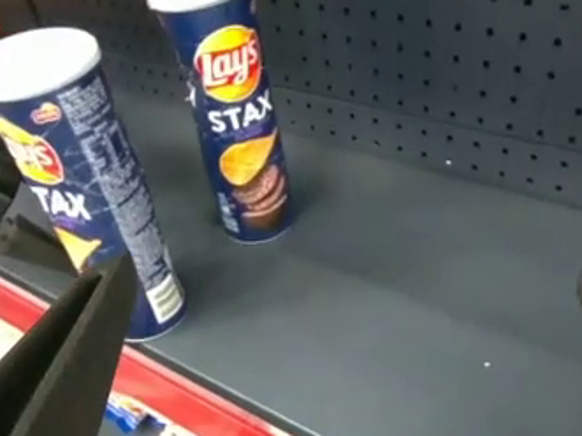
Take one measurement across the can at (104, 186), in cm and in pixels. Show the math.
True size ~ 20.9 cm
Edges: (15, 36), (182, 315)
Size in the image = sqrt((182 - 15)**2 + (315 - 36)**2) = 325 px
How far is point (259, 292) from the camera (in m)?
0.450
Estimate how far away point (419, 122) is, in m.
0.516
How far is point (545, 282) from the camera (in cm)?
43.3
